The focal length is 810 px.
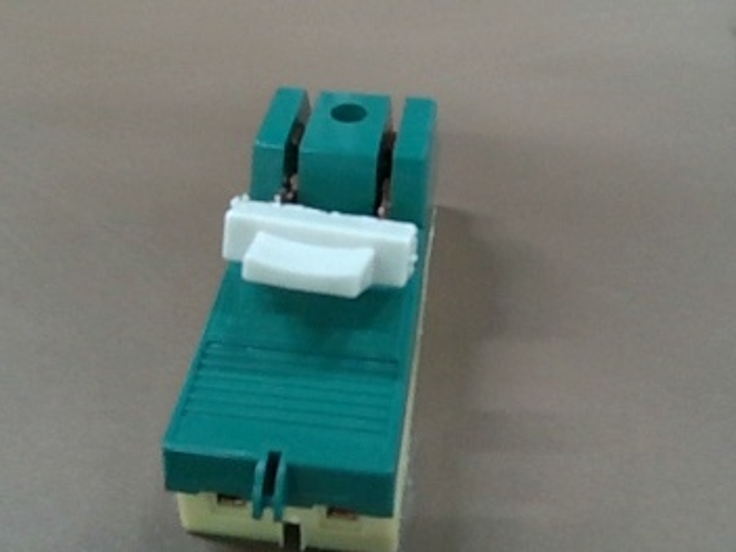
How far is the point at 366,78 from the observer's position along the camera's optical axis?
1.023ft

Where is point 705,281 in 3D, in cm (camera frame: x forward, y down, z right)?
(22.6, 0.2, 9.4)

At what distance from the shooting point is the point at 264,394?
0.511 feet

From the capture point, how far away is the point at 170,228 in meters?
0.24

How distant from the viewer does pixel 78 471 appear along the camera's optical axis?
6.96 inches

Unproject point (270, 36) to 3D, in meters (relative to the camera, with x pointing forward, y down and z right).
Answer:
(0.337, -0.098, -0.040)

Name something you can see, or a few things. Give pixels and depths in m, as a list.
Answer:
- switch (310, 348): 0.164 m

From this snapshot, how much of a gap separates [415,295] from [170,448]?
61mm

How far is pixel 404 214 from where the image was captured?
19.0 cm

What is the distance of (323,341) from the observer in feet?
0.54

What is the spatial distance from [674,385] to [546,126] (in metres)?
0.12

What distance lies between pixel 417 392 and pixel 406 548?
42 mm

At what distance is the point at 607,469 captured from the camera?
0.585 feet

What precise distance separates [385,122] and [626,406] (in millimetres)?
89

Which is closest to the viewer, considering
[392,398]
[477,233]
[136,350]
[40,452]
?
[392,398]

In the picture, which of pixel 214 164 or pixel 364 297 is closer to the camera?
pixel 364 297

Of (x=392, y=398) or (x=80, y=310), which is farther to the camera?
(x=80, y=310)

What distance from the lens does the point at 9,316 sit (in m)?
0.21
